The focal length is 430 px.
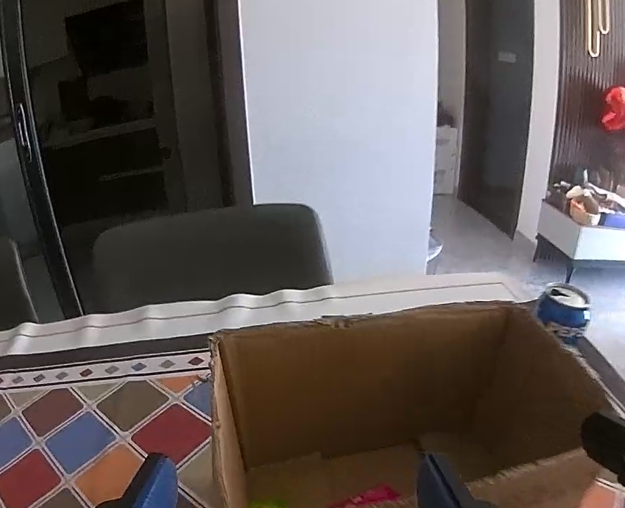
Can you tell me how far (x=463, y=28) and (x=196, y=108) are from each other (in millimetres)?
2610

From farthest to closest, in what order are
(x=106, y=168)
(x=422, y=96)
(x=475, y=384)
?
1. (x=106, y=168)
2. (x=422, y=96)
3. (x=475, y=384)

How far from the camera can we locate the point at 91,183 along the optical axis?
119.98 inches

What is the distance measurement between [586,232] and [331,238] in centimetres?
148.2

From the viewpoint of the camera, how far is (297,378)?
0.30 metres

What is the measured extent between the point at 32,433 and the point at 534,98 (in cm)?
282.4

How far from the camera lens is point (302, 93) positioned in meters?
1.24

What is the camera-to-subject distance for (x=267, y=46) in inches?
45.89

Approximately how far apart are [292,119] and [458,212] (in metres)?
2.27

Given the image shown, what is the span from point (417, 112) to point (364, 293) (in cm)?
90.4

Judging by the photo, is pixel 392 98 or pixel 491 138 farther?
pixel 491 138

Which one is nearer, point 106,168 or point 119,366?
point 119,366

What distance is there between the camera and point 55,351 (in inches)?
20.45

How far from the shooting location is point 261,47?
116.4cm

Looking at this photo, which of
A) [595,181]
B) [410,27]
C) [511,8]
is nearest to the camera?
[410,27]

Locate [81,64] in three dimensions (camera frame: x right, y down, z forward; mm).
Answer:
(-1752, -1597, 2839)

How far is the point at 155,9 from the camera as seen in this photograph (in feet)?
4.15

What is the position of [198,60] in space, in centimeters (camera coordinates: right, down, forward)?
(-35.9, -65.7, 129.9)

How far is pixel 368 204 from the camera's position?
56.30 inches

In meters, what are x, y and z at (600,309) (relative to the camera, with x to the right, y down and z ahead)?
(1.537, 0.213, 1.934)

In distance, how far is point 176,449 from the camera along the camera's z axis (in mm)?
365

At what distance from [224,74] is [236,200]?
15.81 inches

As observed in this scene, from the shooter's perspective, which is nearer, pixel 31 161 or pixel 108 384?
pixel 108 384
